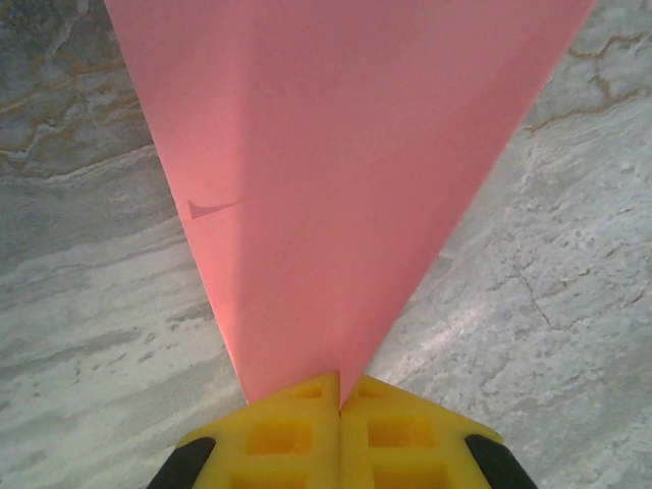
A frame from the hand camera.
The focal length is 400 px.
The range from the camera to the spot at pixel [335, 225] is 3.7 inches.
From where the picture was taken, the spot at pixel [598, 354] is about 4.5 inches away.
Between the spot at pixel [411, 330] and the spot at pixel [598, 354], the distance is 2.4 inches.
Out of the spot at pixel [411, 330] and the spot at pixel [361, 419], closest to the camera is the spot at pixel [361, 419].
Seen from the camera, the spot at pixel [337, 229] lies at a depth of 3.7 inches.
